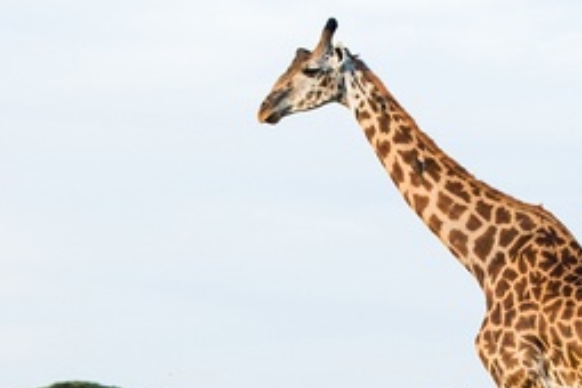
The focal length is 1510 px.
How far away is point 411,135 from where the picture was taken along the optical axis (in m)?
9.34

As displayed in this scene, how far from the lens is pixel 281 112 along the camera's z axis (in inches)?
363

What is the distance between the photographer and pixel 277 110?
919 centimetres

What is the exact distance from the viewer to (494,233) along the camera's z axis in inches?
348

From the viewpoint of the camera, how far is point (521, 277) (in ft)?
27.9

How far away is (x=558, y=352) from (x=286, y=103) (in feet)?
7.65

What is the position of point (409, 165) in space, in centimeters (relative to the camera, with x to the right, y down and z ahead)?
(73, -18, 928)

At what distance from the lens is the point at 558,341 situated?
8037mm

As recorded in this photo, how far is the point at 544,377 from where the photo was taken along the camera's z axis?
26.6 ft

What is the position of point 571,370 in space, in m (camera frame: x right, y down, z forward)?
(1.51, 0.95, 8.01)

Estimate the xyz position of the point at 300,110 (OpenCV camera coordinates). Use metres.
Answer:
(0.06, -0.51, 9.27)

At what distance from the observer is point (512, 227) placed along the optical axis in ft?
28.9

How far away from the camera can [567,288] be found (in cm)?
823
